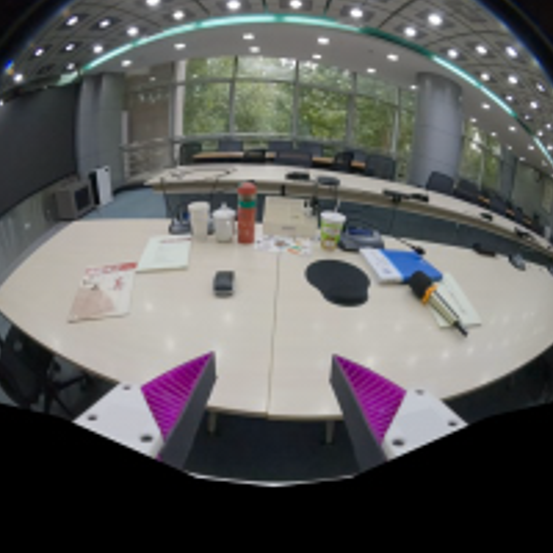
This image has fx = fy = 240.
How far is the point at (380, 214) from me, looking through this camera, in cm?
231.5
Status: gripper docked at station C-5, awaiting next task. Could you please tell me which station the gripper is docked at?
Station C-5.
Estimate the camera's range to the small dark mouse at (225, 283). Answer in cm.
64.8
Judging from the image, how far is the red bottle at (247, 214) from the cream table at (241, 333), in cm?
46.5
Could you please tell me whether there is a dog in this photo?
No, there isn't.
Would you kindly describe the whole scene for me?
A wide fisheye view shows a large room with pale tables, dark chairs and many round ceiling lights. The nearest table holds papers, cups, a bottle and a few other small items, with two gripper fingers in front of it. Trees are visible through the tall windows at the back.
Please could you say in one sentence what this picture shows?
The picture shows a gripper with purple-lined fingers facing a pale table of assorted items in a large meeting room.
